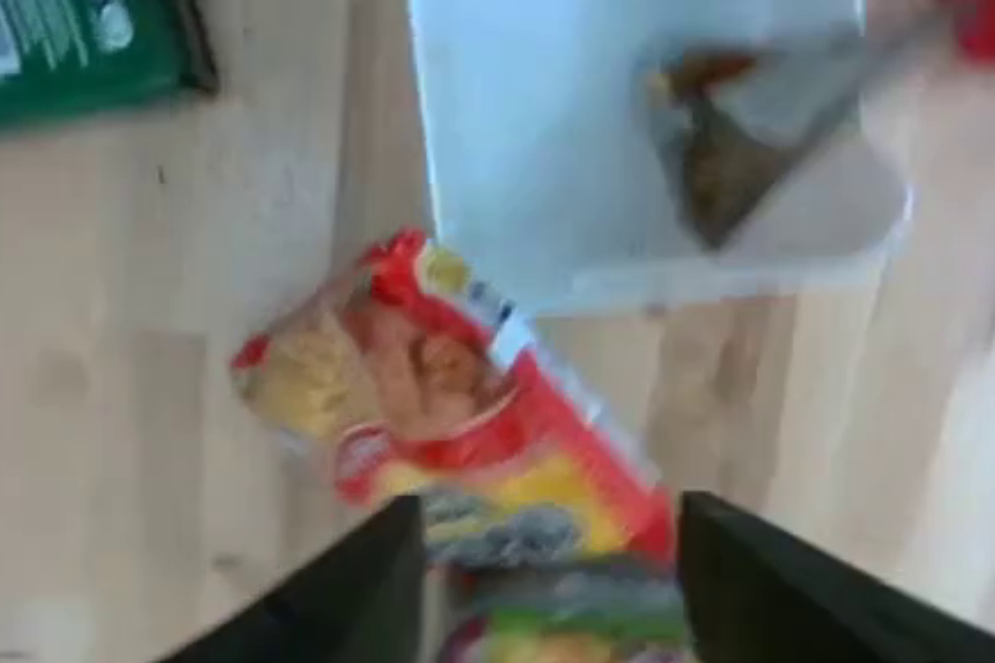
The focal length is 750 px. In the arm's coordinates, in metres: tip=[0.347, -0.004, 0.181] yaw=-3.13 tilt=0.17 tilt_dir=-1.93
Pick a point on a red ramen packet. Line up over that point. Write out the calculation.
Red ramen packet: at (416, 388)
Spot straight below the gripper: (516, 410)
Offset right in the image ≈ -0.026 m
Offset up in the image ≈ 0.005 m
Image right, in the arm's axes = (cos(yaw), sin(yaw)) = (cos(-3.13), sin(-3.13)) = (-1.000, -0.012)
Image up, in the arm's axes = (-sin(yaw), cos(yaw)) = (0.012, -1.000)
Move = offset right * image right + offset up * image up = -0.026 * (-1.000, -0.012) + 0.005 * (0.012, -1.000) = (0.026, -0.005) m
Target = tip + move = (0.347, -0.004) + (0.026, -0.005) = (0.373, -0.009) m
Distance to move = sqrt(0.026^2 + (-0.005)^2) = 0.026 m
Already lined up (within 0.02 m)? 0.026 >= 0.02, so no
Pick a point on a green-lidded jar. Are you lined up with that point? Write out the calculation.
Green-lidded jar: at (28, 60)
Spot straight below the gripper: (516, 410)
Offset right in the image ≈ -0.146 m
Offset up in the image ≈ 0.098 m
Image right, in the arm's axes = (cos(yaw), sin(yaw)) = (cos(-3.13), sin(-3.13)) = (-1.000, -0.012)
Image up, in the arm's axes = (-sin(yaw), cos(yaw)) = (0.012, -1.000)
Move = offset right * image right + offset up * image up = -0.146 * (-1.000, -0.012) + 0.098 * (0.012, -1.000) = (0.147, -0.096) m
Target = tip + move = (0.347, -0.004) + (0.147, -0.096) = (0.494, -0.100) m
Distance to move = sqrt(0.147^2 + (-0.096)^2) = 0.176 m
Lined up (within 0.02 m)? 0.176 >= 0.02, so no
